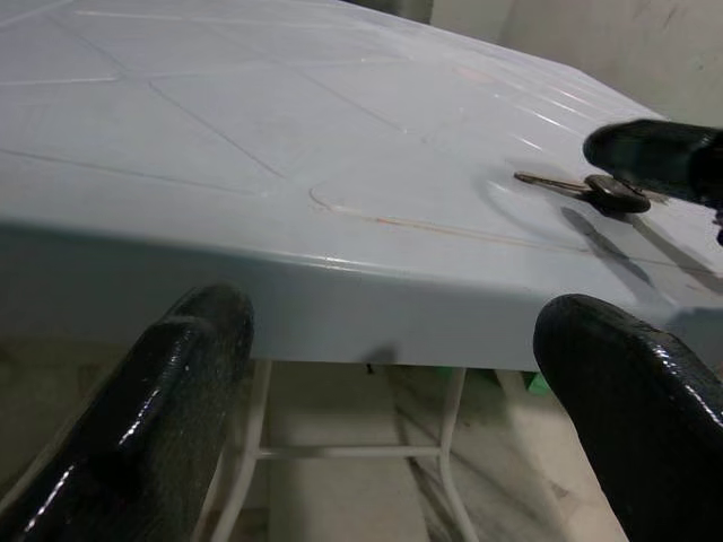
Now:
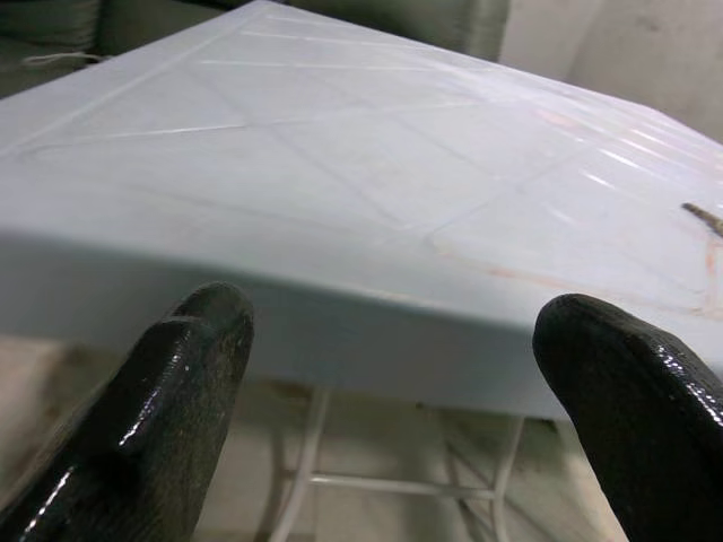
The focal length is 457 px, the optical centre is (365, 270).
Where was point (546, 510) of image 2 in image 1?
[490, 460]
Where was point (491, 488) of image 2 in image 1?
[438, 444]
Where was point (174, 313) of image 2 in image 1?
on the gripper
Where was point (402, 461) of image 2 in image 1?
[352, 427]
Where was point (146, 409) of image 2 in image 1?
on the gripper
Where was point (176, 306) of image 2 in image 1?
on the gripper
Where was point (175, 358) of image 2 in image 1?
on the gripper
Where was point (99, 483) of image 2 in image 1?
on the gripper
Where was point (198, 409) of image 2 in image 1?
on the gripper
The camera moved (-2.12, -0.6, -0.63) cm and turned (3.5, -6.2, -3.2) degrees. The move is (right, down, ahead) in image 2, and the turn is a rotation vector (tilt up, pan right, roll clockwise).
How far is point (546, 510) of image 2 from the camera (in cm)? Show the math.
Match in image 1: (490, 460)
Lens distortion: small
Corrected for the turn = (490, 460) rotated by (-3.5, 6.2, 3.2) degrees = (537, 510)
Disparity in x = 537 - 546 = -9 px, too small to triangulate
Depth ~ 89.1 cm
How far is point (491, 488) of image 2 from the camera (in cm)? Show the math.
Match in image 1: (438, 444)
Lens distortion: small
Corrected for the turn = (438, 444) rotated by (-3.5, 6.2, 3.2) degrees = (481, 487)
Disparity in x = 481 - 491 = -10 px
Pixels from centre = 481 - 365 = 116 px
Depth = (focal length * move right - pixels from centre * move ahead) / disparity = (457 * (-2.12) - 116 * (-0.63)) / (-10) = (-968.84 - (-73.08)) / (-10) = -895.76 / (-10) = 89.6 cm
